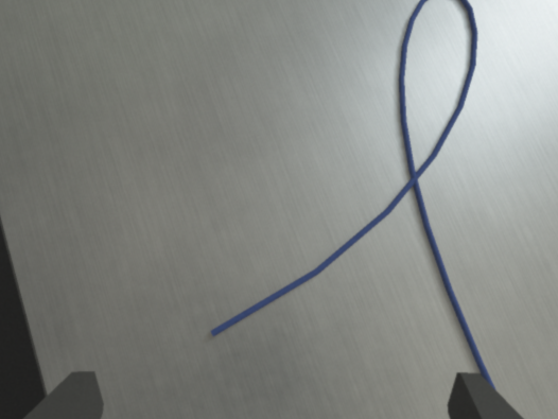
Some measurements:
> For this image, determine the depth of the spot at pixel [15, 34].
22.2 cm
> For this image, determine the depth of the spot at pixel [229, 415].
19.4 cm
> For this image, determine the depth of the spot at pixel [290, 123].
22.0 cm
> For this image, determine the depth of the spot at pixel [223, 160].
21.5 cm
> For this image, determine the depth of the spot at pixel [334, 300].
20.5 cm
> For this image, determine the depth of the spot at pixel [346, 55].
22.8 cm
